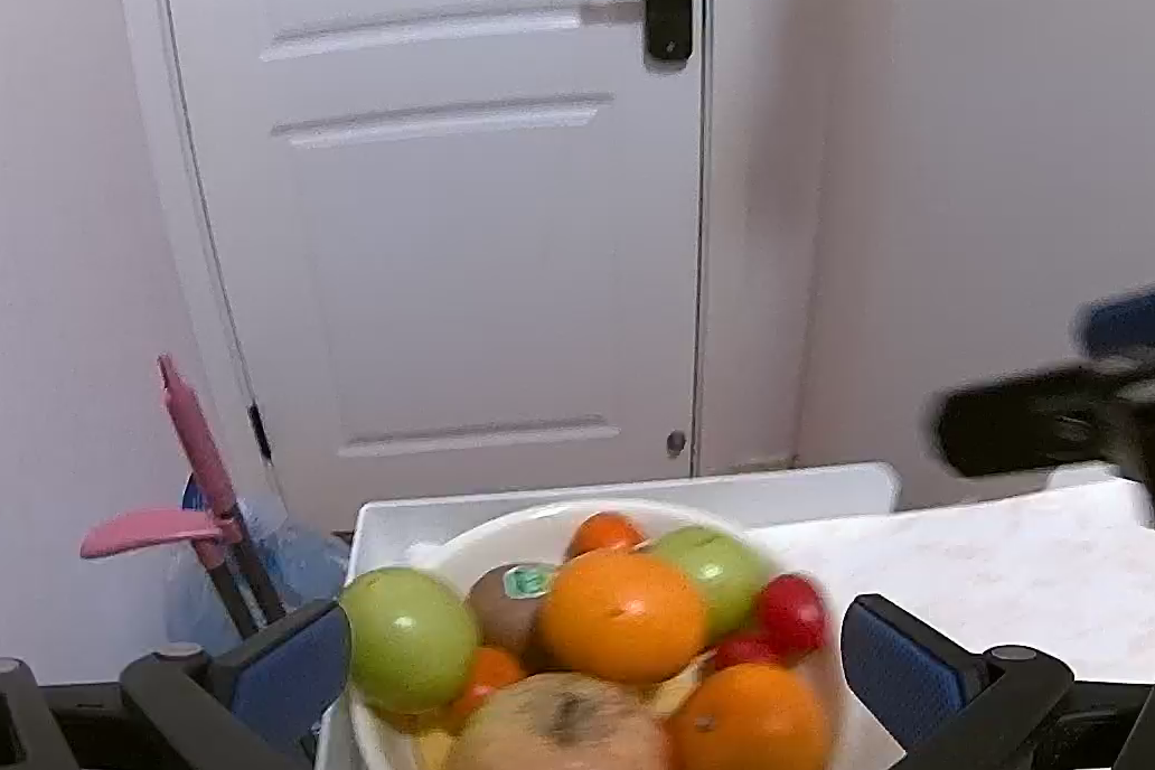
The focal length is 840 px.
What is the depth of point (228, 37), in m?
1.004
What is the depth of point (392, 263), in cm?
123.1
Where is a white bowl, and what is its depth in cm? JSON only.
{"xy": [536, 534], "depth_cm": 38.7}
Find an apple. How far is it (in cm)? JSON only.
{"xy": [412, 625], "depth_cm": 27.9}
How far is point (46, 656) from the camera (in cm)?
73.0
